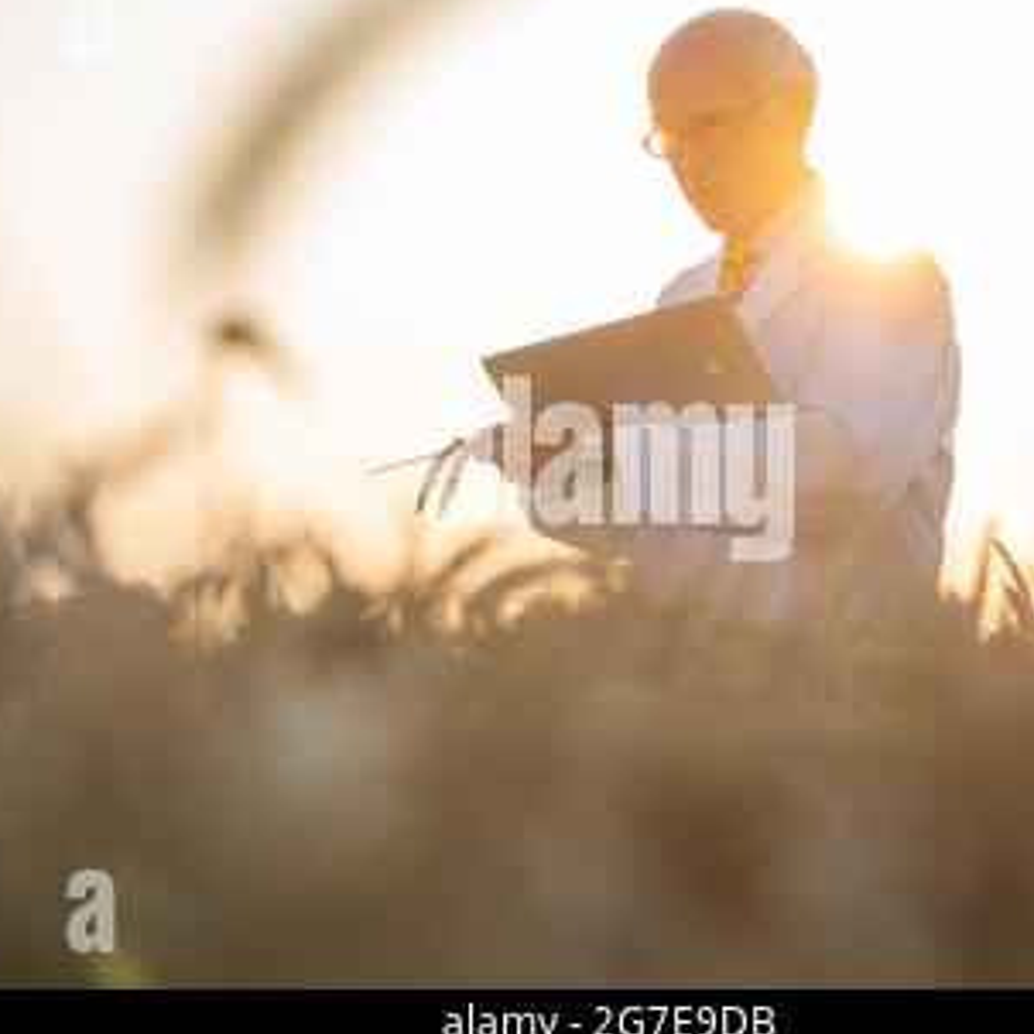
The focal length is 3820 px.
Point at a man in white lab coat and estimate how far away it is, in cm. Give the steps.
Location: (802, 340)
Edge pixels: (734, 11), (857, 614)
Apparent size = √((857 - 734)² + (614 - 11)²) = 615 px
True size ≈ 66.0 cm
Depth = focal length · true size / apparent size = 3820 · 66.0 / 615 = 410.0 cm
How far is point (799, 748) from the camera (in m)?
2.141
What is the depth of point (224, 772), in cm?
213.1
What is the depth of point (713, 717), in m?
2.156
